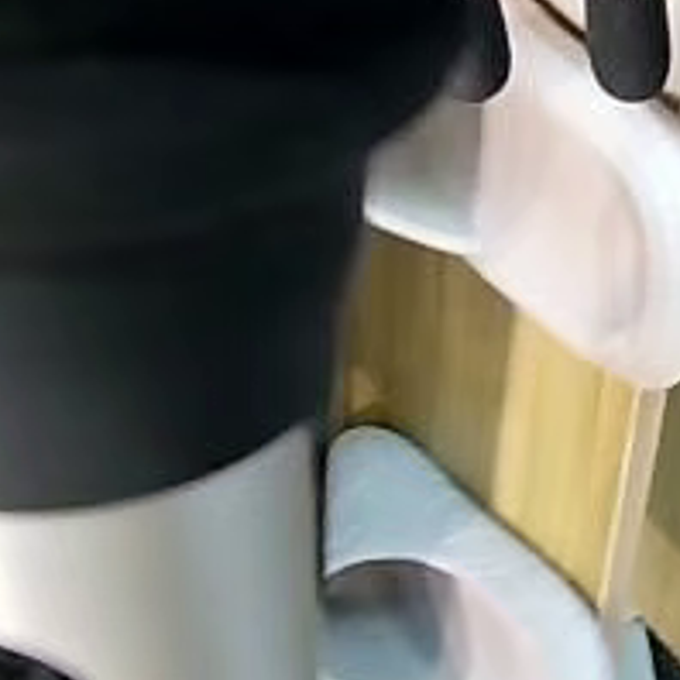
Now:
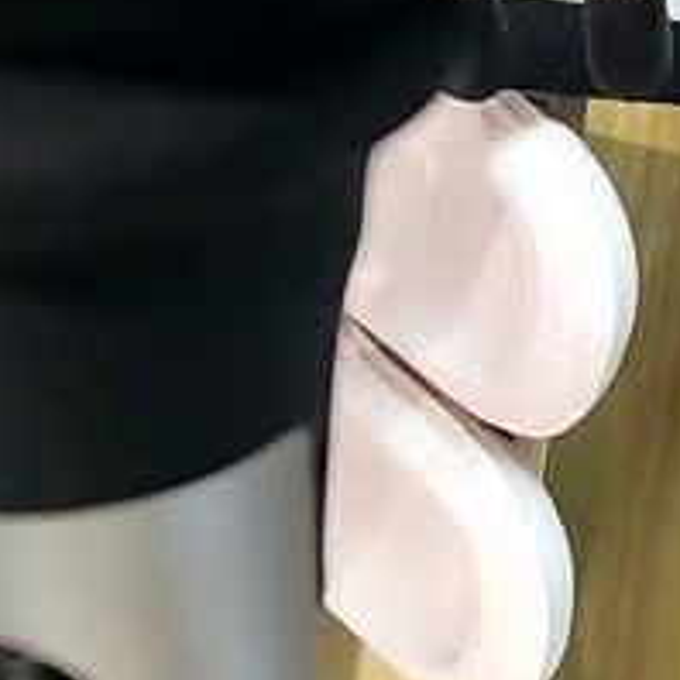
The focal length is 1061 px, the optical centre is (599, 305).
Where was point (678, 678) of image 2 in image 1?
out of view
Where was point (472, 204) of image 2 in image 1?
out of view
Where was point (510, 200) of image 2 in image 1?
out of view
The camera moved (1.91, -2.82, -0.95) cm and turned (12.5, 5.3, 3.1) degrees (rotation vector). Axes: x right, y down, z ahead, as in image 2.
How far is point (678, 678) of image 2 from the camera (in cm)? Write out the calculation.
Match in image 1: out of view, so can't triangulate
Depth by eye ≈ 52.0 cm
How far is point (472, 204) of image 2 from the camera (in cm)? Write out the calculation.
Match in image 1: out of view, so can't triangulate
Depth by eye ≈ 28.9 cm
